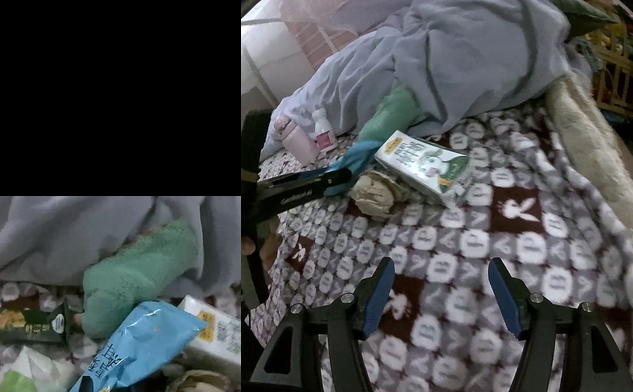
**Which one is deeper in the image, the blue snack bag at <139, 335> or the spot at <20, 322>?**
The spot at <20, 322>

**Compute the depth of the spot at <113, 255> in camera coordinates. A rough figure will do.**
About 0.18 meters

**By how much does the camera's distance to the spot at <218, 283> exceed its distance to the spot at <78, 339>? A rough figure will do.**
About 0.03 meters

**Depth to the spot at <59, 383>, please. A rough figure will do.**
About 0.14 meters

